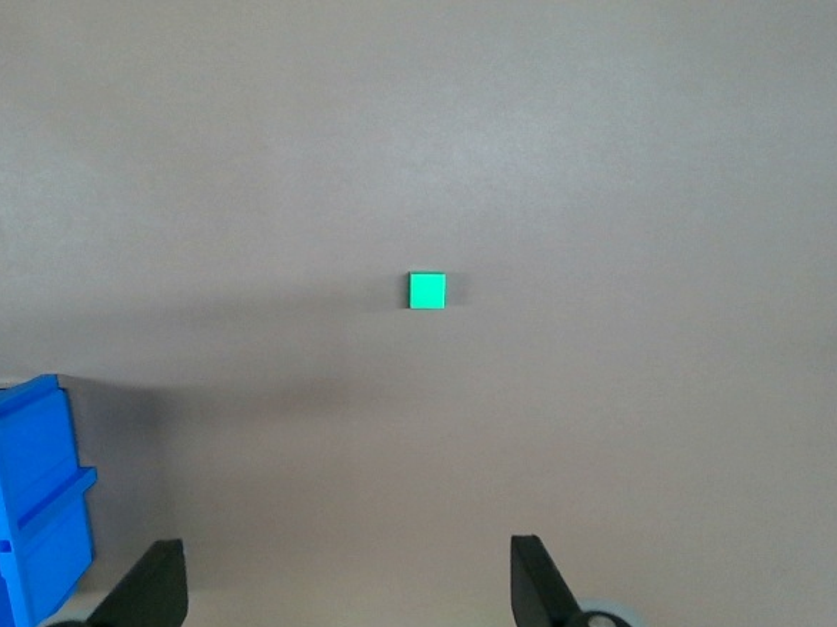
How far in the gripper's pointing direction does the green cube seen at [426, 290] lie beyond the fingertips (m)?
Looks like 0.406 meters.
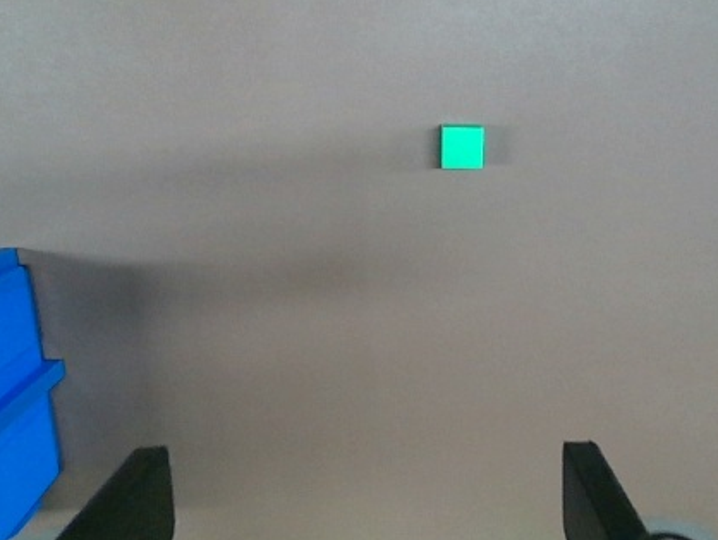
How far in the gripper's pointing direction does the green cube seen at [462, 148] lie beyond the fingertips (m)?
Looks like 0.406 meters.
